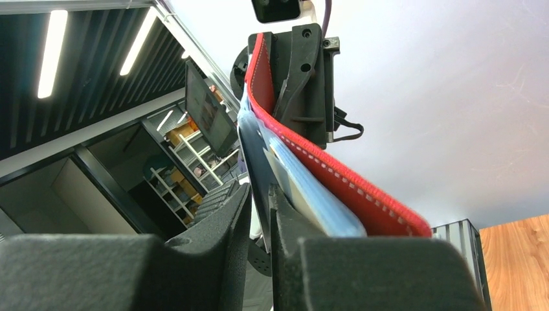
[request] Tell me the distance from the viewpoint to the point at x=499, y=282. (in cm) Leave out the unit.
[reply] 47.3
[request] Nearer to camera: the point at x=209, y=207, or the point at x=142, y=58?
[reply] point at x=209, y=207
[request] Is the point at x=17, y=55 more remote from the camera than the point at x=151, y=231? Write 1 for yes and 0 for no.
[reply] 0
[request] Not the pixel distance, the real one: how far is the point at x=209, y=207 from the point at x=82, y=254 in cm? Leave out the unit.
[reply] 80.4
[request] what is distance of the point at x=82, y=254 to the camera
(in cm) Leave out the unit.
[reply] 3.2
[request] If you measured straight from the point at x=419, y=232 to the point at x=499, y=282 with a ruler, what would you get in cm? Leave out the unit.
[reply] 56.9
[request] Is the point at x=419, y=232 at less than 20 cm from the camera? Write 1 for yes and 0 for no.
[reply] 1
